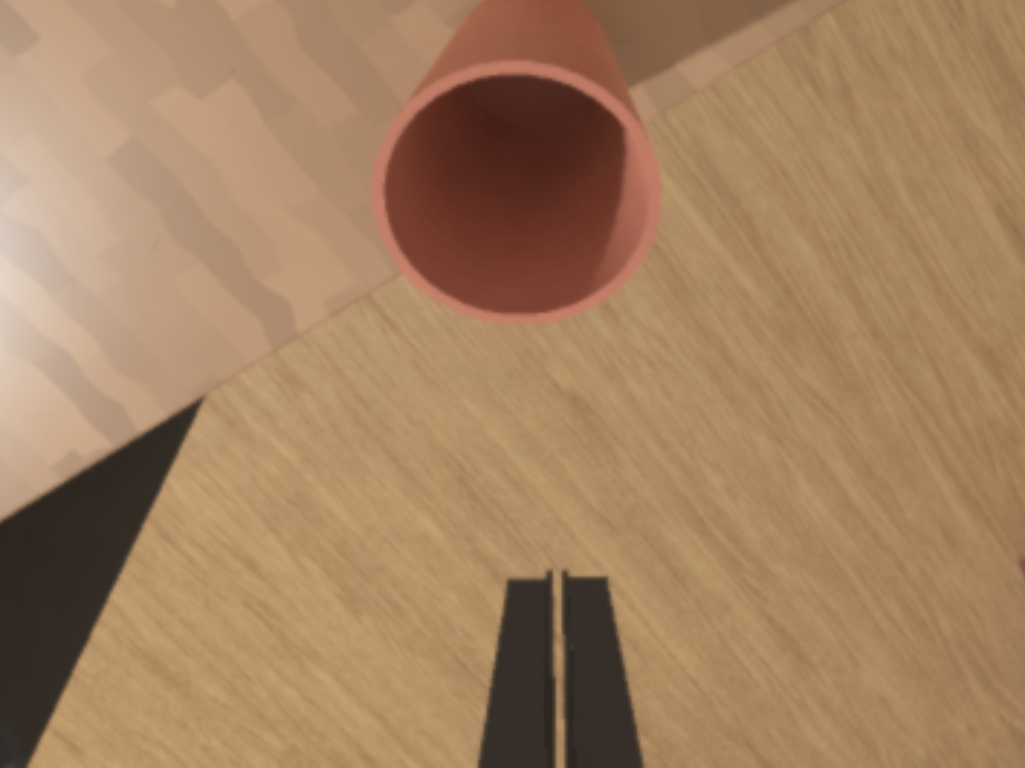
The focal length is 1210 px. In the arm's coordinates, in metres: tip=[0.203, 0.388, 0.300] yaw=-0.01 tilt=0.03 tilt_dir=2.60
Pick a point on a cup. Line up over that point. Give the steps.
Cup: pixel (519, 166)
Going straight down, the gripper lands at: (569, 32)
Offset right in the image ≈ -0.016 m
Offset up in the image ≈ -0.033 m
Image right, in the arm's axes = (cos(yaw), sin(yaw)) = (cos(-0.01), sin(-0.01)) = (1.000, -0.010)
Image up, in the arm's axes = (-sin(yaw), cos(yaw)) = (0.010, 1.000)
Move = offset right · image right + offset up · image up = -0.016 · (1.000, -0.010) + (-0.033) · (0.010, 1.000) = (-0.016, -0.033) m
Goal = tip + move = (0.203, 0.388) + (-0.016, -0.033) = (0.187, 0.355) m
Length of the move = √((-0.016)² + (-0.033)²) = 0.037 m
Lined up already (within 0.02 m)? 0.037 ≥ 0.02, so no
